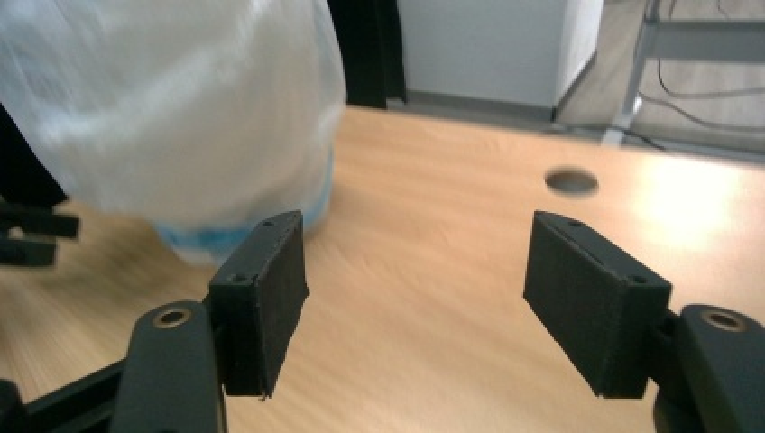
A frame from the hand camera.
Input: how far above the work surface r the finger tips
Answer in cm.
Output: 16.9 cm
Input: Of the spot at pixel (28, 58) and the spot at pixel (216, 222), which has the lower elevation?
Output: the spot at pixel (216, 222)
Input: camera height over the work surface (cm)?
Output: 24.5 cm
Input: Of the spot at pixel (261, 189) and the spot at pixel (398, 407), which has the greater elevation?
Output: the spot at pixel (261, 189)
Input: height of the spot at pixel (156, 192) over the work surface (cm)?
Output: 11.2 cm
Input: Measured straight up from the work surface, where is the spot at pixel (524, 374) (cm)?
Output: 0.0 cm
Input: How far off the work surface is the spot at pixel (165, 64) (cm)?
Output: 18.9 cm
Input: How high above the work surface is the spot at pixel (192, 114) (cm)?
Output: 15.9 cm
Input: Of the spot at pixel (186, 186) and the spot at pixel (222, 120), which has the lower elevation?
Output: the spot at pixel (186, 186)
